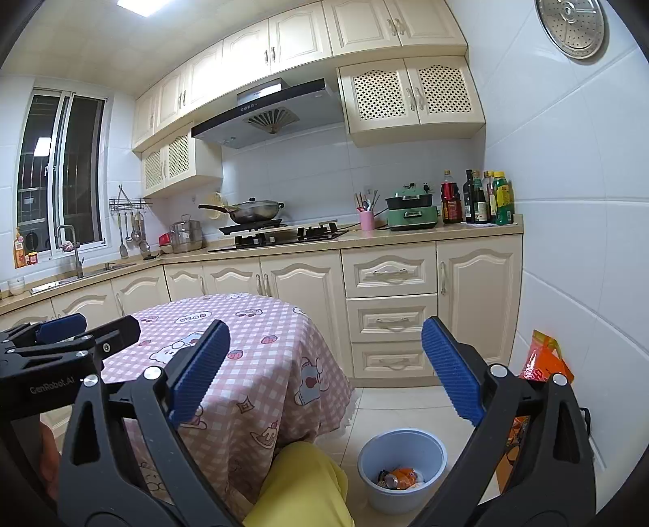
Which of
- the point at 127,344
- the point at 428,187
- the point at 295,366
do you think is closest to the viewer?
the point at 127,344

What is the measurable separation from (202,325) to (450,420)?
1048mm

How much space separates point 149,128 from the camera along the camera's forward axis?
4.984 feet

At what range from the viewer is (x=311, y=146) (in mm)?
1601

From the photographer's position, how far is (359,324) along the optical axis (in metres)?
1.100

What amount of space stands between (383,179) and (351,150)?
28.7 cm

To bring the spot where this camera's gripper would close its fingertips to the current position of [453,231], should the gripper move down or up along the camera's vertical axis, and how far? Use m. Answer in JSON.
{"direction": "up", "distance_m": 0.109}

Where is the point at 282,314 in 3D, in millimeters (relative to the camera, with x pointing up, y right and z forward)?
(-137, -92, 510)

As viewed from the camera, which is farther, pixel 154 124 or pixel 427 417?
pixel 154 124

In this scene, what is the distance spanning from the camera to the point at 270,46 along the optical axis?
1.134 metres

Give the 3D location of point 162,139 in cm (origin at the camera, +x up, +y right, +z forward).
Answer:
(92.3, -137.8, 162.3)

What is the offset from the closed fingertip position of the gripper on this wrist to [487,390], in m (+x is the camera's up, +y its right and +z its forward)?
(-0.014, 0.057, -0.064)

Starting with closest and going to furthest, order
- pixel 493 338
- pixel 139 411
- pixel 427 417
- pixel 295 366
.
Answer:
pixel 139 411
pixel 295 366
pixel 427 417
pixel 493 338

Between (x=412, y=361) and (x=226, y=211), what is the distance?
1.304 metres

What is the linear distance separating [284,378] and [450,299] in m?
0.874

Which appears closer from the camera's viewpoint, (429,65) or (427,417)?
(427,417)

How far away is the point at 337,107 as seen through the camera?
1.274 metres

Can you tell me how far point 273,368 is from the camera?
0.315m

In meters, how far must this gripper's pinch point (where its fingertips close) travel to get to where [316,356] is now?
0.334

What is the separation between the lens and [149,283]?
4.240 feet

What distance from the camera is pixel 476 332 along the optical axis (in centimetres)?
95.2

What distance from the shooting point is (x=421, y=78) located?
1.058 m

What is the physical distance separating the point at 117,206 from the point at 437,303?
2.329 m

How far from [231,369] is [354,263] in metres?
0.805

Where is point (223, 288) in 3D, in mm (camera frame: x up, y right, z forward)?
(-215, -567, 1290)

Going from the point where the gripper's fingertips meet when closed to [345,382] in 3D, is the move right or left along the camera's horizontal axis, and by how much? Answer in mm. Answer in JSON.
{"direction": "right", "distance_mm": 44}

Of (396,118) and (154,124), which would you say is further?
(154,124)
